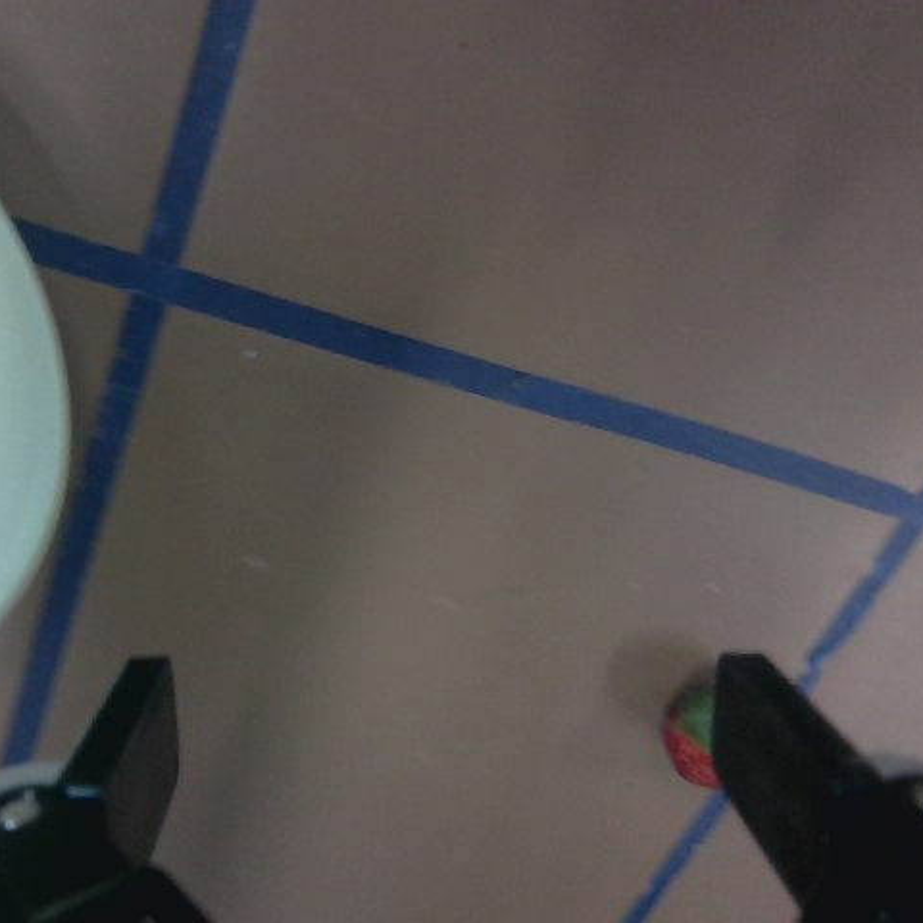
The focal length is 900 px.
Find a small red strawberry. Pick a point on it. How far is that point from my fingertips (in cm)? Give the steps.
Where the fingertips would meet: at (441, 677), depth ≈ 15.9 cm
Small red strawberry: at (689, 716), depth ≈ 28.4 cm
Ahead = object depth - fingertip depth = 28.4 - 15.9 = 12.5 cm
Right of the fingertips ≈ 8.7 cm
Down from the fingertips ≈ 4.3 cm
Total distance = sqrt(ahead^2 + right^2 + down^2) = sqrt(12.5^2 + 8.7^2 + 4.3^2) = 15.8 cm
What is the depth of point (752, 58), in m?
0.214
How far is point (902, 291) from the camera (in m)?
0.243
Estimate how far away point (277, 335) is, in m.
0.233
